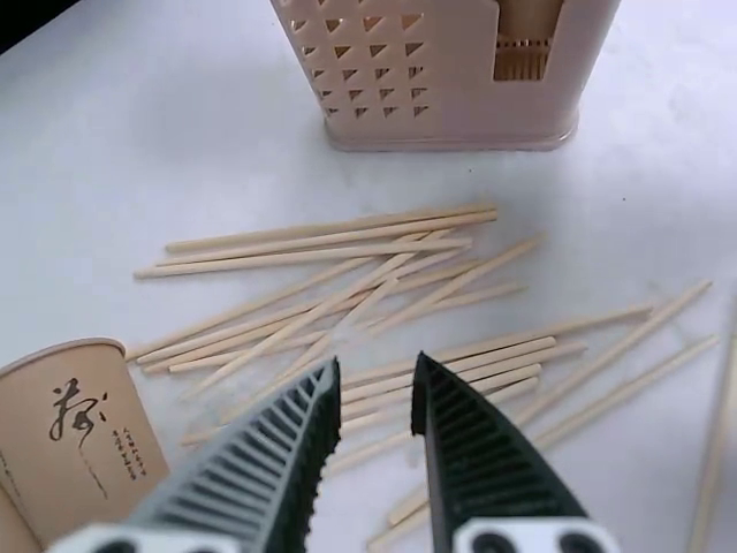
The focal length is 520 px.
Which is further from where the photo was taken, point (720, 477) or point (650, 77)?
point (650, 77)

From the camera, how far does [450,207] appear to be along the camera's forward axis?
0.291m

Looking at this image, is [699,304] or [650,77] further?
[650,77]

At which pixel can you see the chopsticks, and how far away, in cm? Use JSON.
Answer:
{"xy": [347, 289], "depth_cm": 28.6}

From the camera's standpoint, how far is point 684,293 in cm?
25.8

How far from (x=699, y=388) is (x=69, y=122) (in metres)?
0.410

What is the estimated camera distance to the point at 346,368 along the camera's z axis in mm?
275

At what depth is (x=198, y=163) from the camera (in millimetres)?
330

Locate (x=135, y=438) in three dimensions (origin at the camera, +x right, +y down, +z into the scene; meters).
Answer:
(-0.107, 0.073, 0.238)

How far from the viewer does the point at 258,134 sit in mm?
330

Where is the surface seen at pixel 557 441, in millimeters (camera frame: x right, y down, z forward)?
(90, 78, 249)

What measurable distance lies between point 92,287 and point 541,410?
0.265 metres

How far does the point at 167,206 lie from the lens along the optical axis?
0.325 meters

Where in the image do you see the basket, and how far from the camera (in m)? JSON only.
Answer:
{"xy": [438, 69], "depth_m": 0.242}

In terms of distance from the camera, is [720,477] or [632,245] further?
[632,245]

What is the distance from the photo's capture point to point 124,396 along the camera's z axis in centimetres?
24.8

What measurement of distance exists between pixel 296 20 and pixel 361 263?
125mm

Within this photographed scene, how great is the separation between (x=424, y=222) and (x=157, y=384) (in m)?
0.173

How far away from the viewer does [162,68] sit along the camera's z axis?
35.9cm
